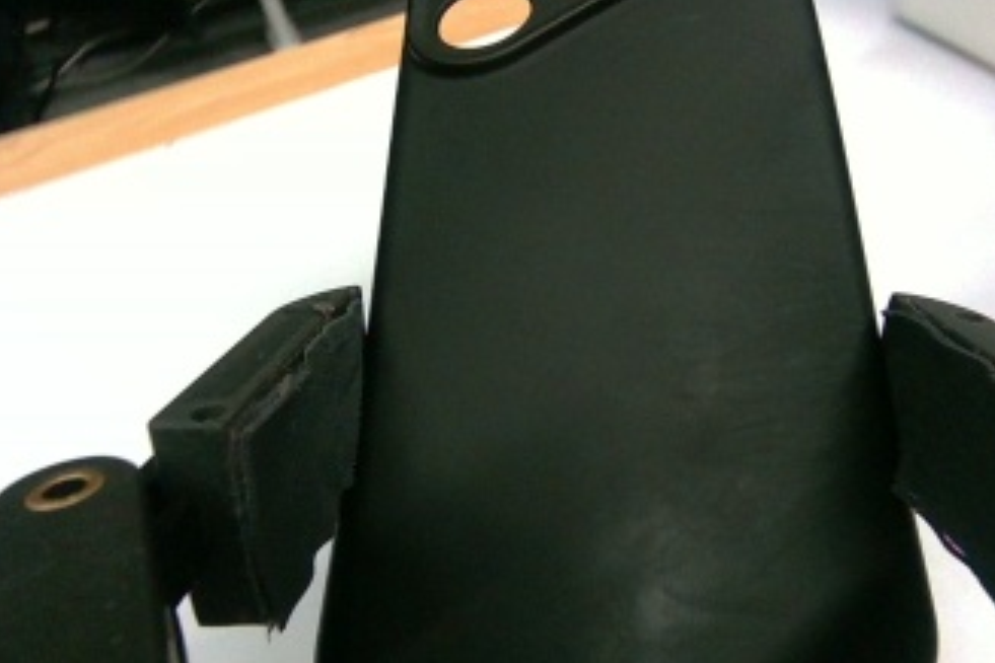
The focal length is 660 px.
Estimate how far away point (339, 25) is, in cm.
168.0
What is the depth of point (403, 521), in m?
0.08
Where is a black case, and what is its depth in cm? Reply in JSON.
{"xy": [619, 512], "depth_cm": 7.8}
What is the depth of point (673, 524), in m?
0.08
